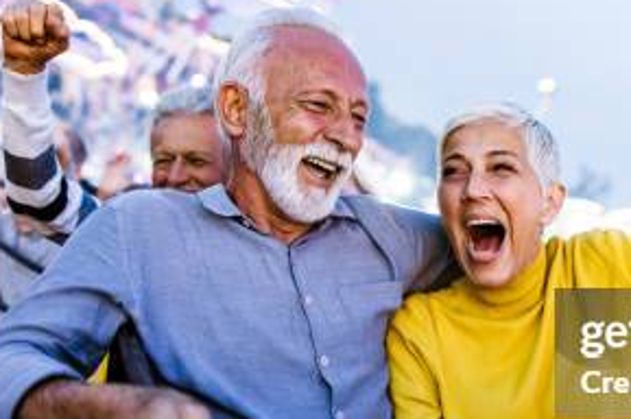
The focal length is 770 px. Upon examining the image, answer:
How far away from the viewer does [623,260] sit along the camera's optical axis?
1.94 meters

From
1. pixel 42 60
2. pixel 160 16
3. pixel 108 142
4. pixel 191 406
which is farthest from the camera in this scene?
pixel 160 16

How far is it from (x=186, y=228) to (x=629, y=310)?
112 centimetres

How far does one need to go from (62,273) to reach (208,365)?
345mm

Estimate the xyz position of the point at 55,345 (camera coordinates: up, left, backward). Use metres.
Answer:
(-0.25, 0.47, -1.51)

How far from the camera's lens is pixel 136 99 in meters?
27.2

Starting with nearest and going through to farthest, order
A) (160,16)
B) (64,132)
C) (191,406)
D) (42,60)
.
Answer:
(191,406)
(42,60)
(64,132)
(160,16)

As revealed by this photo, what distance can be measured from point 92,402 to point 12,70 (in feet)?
5.26

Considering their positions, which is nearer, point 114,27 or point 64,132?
point 64,132

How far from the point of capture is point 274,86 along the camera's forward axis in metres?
2.02

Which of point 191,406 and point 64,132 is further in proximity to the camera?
point 64,132

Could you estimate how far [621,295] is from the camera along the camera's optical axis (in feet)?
6.24

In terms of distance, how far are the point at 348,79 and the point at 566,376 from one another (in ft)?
3.05

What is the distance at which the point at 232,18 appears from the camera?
3495 cm

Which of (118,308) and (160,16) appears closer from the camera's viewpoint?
(118,308)

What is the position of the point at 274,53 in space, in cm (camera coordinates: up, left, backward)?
(41, 10, -204)

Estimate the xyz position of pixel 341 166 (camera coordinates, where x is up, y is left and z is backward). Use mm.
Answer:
(109, -71, -1974)

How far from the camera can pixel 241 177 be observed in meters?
2.05

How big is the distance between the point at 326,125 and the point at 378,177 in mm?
30995

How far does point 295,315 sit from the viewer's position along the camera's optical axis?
5.86 feet

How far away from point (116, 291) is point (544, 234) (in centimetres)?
115

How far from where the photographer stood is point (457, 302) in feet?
6.37

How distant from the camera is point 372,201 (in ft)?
7.12
